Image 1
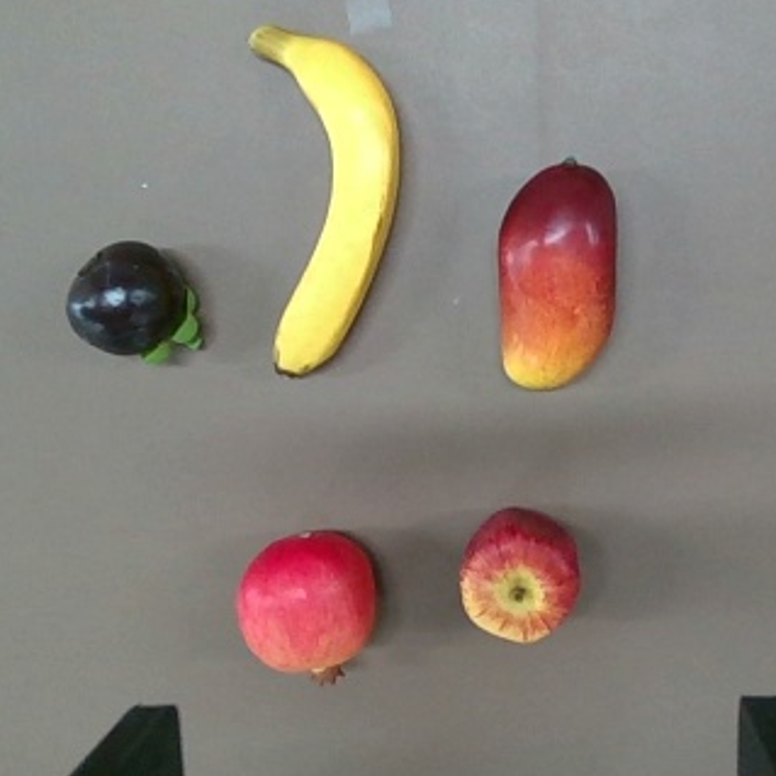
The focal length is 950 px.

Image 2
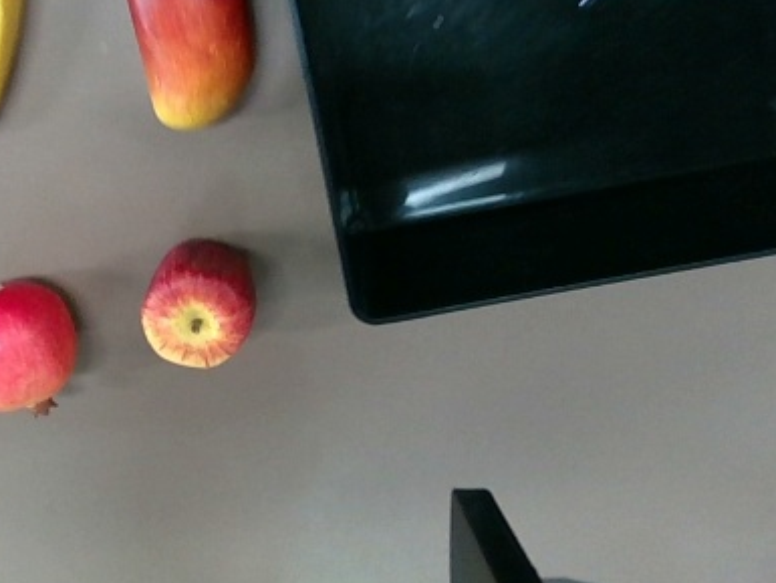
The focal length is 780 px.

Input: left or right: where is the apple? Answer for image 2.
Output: Left
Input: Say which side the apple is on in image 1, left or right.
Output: Right
